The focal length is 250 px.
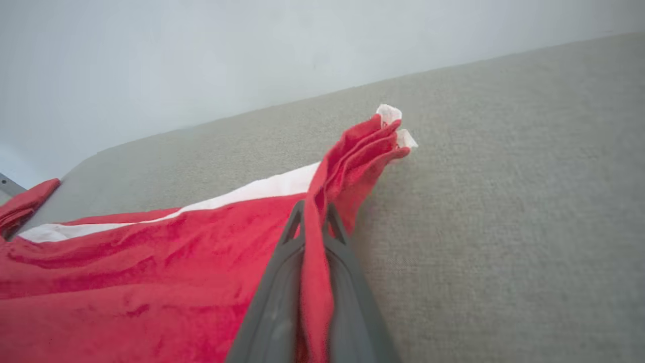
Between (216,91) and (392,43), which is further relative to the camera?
(216,91)

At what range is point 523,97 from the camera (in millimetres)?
195

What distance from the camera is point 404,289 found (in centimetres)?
12.8

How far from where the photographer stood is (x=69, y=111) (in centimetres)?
57.2

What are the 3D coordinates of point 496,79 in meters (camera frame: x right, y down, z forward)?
(0.164, -0.113, 0.227)

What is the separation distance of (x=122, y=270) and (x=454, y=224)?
241 millimetres

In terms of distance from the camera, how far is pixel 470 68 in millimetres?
258

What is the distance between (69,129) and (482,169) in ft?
2.971

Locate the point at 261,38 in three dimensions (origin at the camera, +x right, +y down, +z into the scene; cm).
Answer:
(-10.7, -27.9, 42.1)

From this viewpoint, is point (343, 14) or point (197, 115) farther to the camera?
point (197, 115)

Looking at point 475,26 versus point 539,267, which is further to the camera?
point 475,26

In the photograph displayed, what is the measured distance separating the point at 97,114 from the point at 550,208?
82.7cm

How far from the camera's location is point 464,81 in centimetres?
24.2

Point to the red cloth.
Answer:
[315,241]

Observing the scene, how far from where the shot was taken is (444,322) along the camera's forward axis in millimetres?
114

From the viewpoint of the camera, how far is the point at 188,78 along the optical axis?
48.5 cm

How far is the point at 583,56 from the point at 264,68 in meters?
0.441

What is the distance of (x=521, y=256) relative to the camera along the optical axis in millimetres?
120
